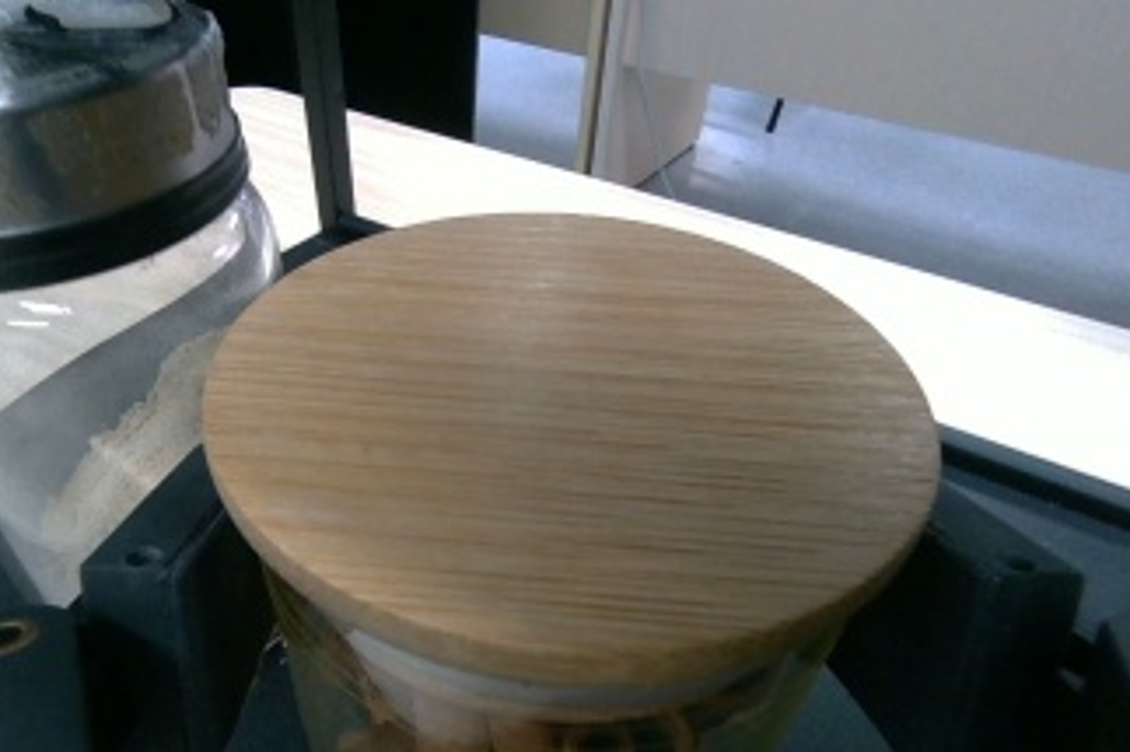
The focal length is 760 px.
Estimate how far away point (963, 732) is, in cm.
6.8
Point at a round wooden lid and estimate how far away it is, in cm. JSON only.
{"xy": [571, 421], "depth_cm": 6.6}
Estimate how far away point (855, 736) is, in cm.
13.5
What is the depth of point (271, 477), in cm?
6.1
